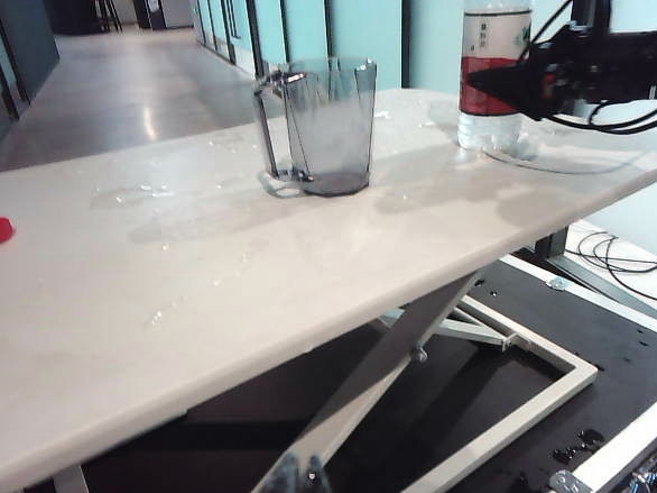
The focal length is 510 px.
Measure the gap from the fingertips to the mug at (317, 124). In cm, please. ~35.4 centimeters
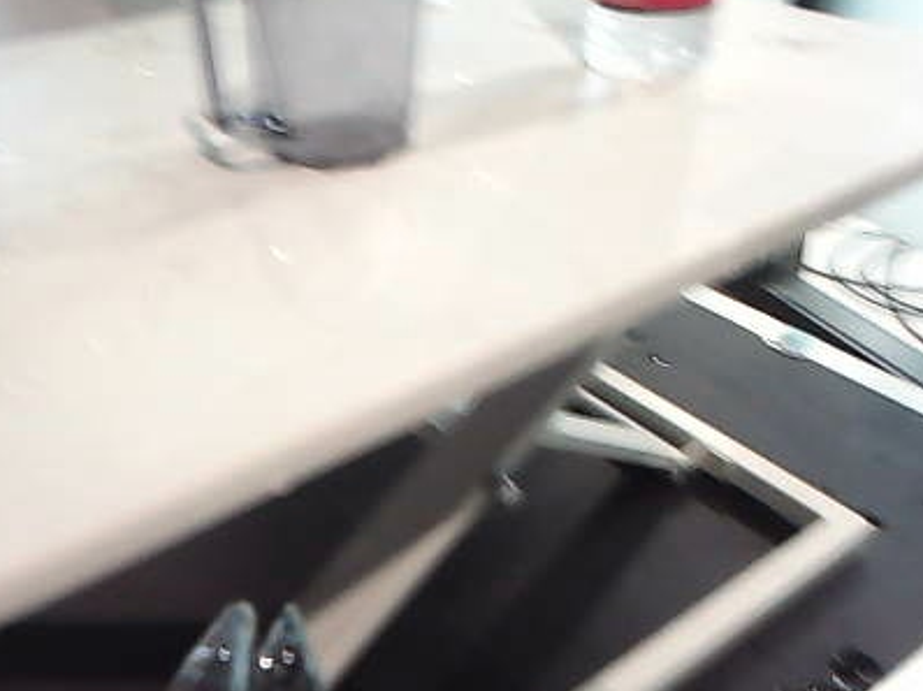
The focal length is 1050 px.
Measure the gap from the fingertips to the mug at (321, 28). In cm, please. ~35.5 centimeters
